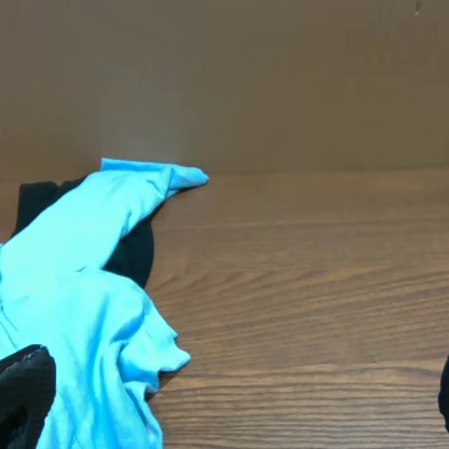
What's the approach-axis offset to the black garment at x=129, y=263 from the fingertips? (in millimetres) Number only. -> 269
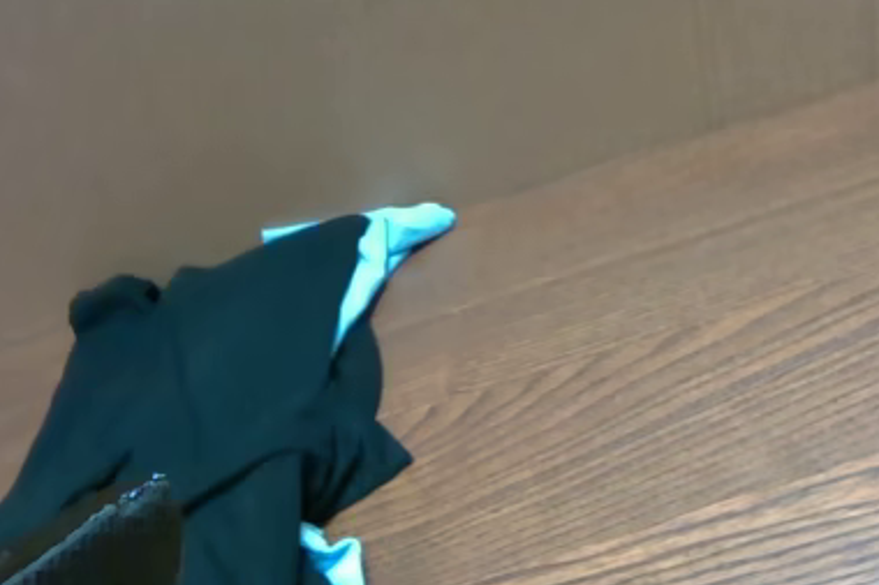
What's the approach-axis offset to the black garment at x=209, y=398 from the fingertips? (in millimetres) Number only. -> 266
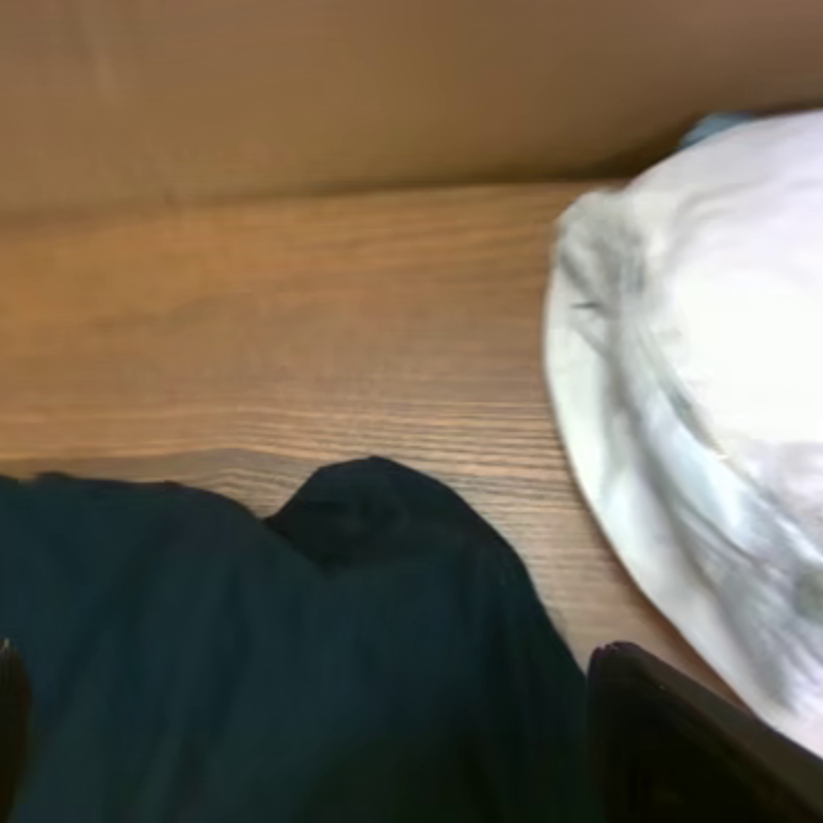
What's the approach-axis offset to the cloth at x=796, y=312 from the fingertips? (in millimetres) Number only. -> 179
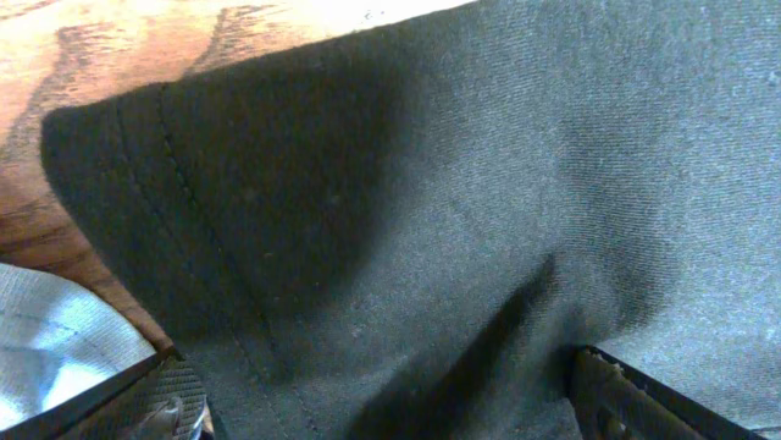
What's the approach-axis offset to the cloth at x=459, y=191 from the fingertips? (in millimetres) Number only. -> 7
